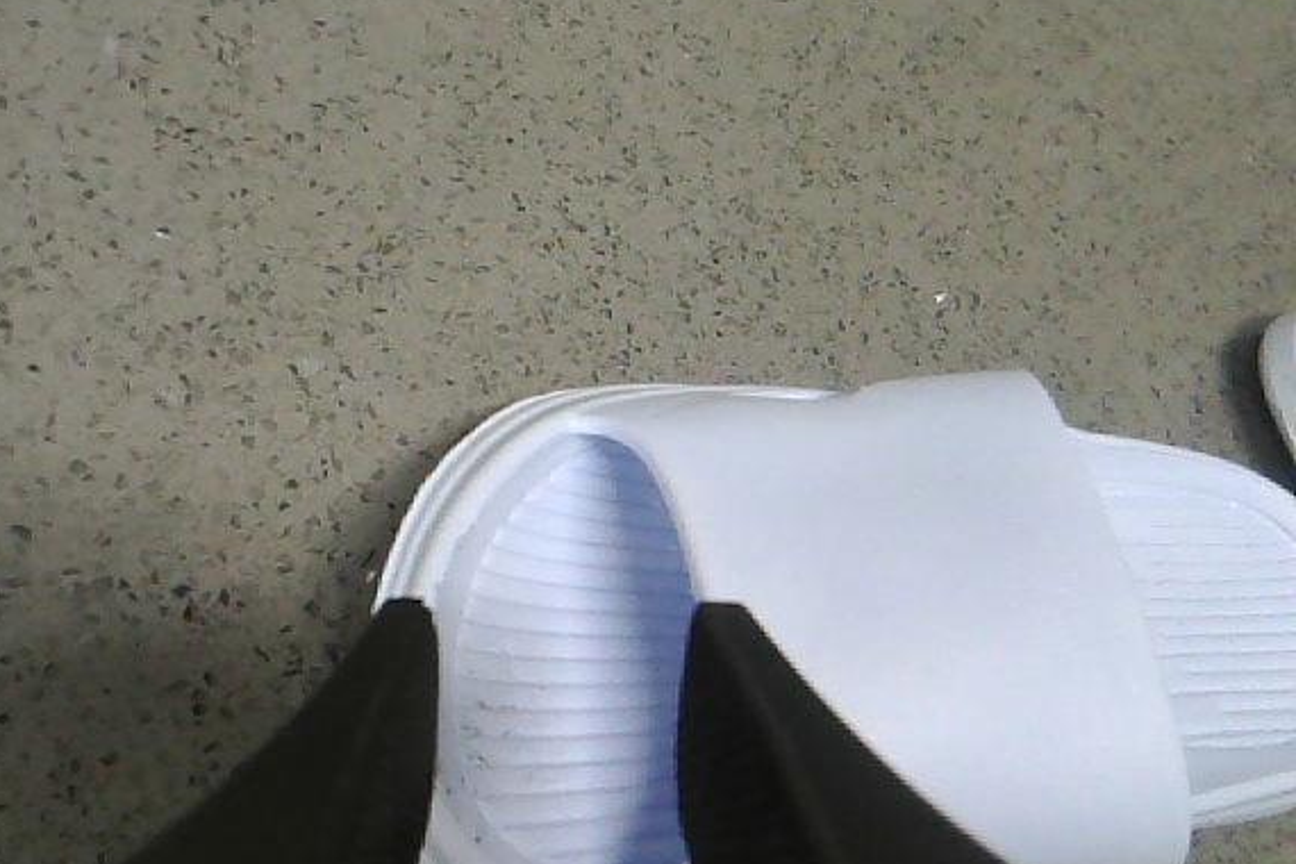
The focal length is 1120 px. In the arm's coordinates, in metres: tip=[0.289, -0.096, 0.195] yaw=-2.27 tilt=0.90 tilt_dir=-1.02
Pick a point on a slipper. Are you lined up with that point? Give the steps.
Slipper: pixel (1040, 610)
Spot straight below the gripper: (356, 773)
Offset right in the picture ≈ 0.095 m
Offset up in the picture ≈ 0.026 m
Picture right, in the arm's axes = (cos(yaw), sin(yaw)) = (cos(-2.27), sin(-2.27)) = (-0.644, -0.765)
Picture up, in the arm's axes = (-sin(yaw), cos(yaw)) = (0.765, -0.644)
Move = offset right * picture right + offset up * picture up = 0.095 * (-0.644, -0.765) + 0.026 * (0.765, -0.644) = (-0.041, -0.089) m
Goal = tip + move = (0.289, -0.096) + (-0.041, -0.089) = (0.248, -0.185) m
Length of the move = sqrt((-0.041)^2 + (-0.089)^2) = 0.098 m
Lined up (within 0.02 m)? 0.098 >= 0.02, so no
